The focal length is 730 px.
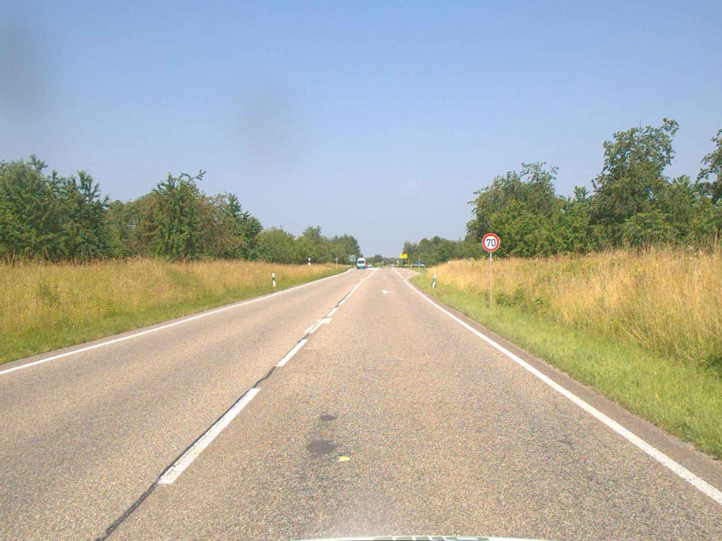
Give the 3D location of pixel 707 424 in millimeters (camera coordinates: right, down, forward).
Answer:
(3228, 1366, 6669)

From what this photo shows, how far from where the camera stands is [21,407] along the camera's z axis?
816 centimetres

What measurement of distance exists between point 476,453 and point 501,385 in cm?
356

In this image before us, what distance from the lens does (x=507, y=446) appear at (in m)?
6.39

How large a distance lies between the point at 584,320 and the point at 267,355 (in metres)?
8.10

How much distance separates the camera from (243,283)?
140 feet

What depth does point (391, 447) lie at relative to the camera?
632 centimetres

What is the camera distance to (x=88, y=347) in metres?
14.2

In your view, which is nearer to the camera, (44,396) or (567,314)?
(44,396)

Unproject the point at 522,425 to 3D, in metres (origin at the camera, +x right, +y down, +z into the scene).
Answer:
(1.60, 1.46, 7.14)

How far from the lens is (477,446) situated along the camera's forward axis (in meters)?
6.31

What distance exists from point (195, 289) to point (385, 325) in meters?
14.4

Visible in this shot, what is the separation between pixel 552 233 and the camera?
218 ft

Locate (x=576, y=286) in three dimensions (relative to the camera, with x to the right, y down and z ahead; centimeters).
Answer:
(638, 46, 2126)

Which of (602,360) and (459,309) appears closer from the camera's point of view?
(602,360)

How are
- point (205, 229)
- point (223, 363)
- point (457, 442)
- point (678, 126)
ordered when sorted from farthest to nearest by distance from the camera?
1. point (205, 229)
2. point (678, 126)
3. point (223, 363)
4. point (457, 442)

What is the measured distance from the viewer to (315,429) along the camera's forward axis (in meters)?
7.09

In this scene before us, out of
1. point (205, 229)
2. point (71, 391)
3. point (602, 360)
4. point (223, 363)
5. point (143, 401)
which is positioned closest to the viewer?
point (143, 401)

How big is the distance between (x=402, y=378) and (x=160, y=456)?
476 centimetres

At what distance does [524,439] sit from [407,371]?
172 inches

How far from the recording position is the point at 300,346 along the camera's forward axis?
47.5ft

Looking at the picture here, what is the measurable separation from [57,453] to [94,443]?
0.33 m
